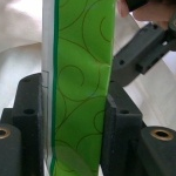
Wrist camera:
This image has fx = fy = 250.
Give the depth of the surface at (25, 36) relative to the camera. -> roughly 10.9 in
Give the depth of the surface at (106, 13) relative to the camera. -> roughly 3.4 in
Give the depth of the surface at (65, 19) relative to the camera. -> roughly 3.4 in
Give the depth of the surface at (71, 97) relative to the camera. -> roughly 3.6 in
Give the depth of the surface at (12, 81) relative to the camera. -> roughly 10.7 in
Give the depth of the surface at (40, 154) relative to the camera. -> roughly 3.3 in
